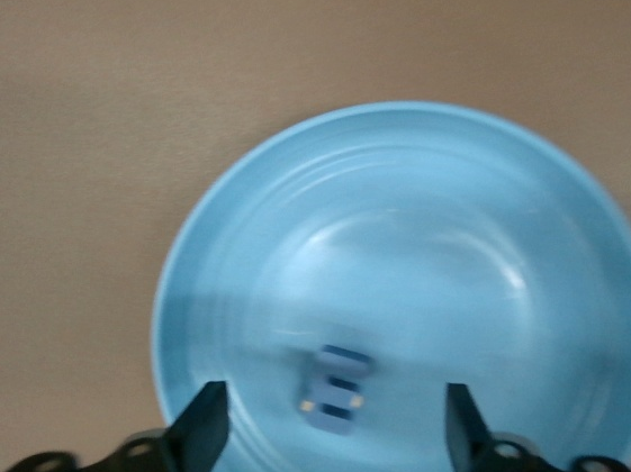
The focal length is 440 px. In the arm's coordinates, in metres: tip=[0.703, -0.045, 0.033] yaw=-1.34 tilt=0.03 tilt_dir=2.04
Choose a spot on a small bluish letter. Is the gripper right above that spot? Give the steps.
Small bluish letter: at (335, 390)
Spot straight below the gripper: (342, 382)
Error right in the picture ≈ -0.003 m
Error up in the picture ≈ -0.003 m
Picture right, in the arm's axes = (cos(yaw), sin(yaw)) = (cos(-1.34), sin(-1.34)) = (0.229, -0.973)
Picture up, in the arm's axes = (-sin(yaw), cos(yaw)) = (0.973, 0.229)
Move = error right × picture right + error up × picture up = -0.003 × (0.229, -0.973) + (-0.003) × (0.973, 0.229) = (-0.004, 0.002) m
Goal = tip + move = (0.703, -0.045) + (-0.004, 0.002) = (0.699, -0.043) m
Length of the move = √((-0.004)² + 0.002²) = 0.004 m
Lined up (within 0.02 m)? 0.004 < 0.02, so yes
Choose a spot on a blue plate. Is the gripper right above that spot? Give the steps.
Blue plate: at (450, 244)
Spot straight below the gripper: (342, 382)
Error right in the picture ≈ 0.047 m
Error up in the picture ≈ 0.062 m
Picture right, in the arm's axes = (cos(yaw), sin(yaw)) = (cos(-1.34), sin(-1.34)) = (0.229, -0.973)
Picture up, in the arm's axes = (-sin(yaw), cos(yaw)) = (0.973, 0.229)
Move = error right × picture right + error up × picture up = 0.047 × (0.229, -0.973) + 0.062 × (0.973, 0.229) = (0.071, -0.032) m
Goal = tip + move = (0.703, -0.045) + (0.071, -0.032) = (0.774, -0.077) m
Length of the move = √(0.071² + (-0.032)²) = 0.078 m
Lined up (within 0.02 m)? 0.078 ≥ 0.02, so no
